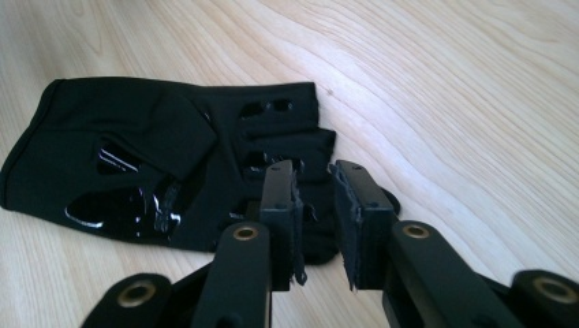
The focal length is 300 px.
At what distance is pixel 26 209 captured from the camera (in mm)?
167

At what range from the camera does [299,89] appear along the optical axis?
0.565 ft

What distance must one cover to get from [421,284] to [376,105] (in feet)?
0.435

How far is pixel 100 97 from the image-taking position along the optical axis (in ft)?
0.603

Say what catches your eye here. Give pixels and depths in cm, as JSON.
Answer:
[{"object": "glove", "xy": [156, 156], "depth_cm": 16.4}]

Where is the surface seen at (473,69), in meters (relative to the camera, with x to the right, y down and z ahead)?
(0.108, -0.055, 0.172)

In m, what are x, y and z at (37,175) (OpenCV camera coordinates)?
(-0.146, 0.007, 0.171)

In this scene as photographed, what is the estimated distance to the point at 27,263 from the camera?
6.61 inches

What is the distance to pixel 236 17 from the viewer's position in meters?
0.211

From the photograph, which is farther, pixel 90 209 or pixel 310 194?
pixel 90 209

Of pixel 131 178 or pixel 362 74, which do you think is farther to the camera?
pixel 362 74

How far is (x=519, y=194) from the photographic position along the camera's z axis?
0.146m

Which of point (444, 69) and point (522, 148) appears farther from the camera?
point (444, 69)

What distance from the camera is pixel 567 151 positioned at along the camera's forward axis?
15.0 cm

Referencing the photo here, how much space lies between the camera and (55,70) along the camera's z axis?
0.217 metres

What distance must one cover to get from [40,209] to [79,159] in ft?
0.115

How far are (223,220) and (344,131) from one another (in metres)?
0.083

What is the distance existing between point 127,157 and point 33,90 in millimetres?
117
